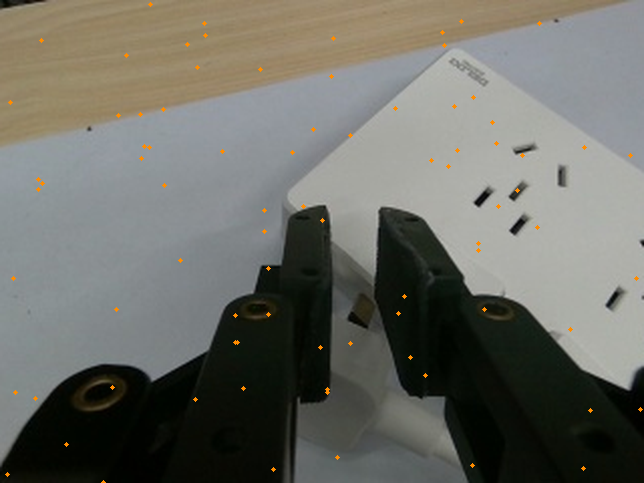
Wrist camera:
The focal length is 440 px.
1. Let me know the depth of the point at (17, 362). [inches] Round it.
5 inches
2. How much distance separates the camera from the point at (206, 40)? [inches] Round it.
8 inches
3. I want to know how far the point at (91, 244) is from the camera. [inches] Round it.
6 inches
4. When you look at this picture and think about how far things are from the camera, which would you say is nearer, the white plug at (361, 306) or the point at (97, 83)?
the white plug at (361, 306)
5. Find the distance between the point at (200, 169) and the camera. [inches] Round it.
6 inches
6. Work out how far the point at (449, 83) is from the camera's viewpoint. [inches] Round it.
6 inches
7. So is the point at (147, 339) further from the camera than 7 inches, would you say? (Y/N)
N
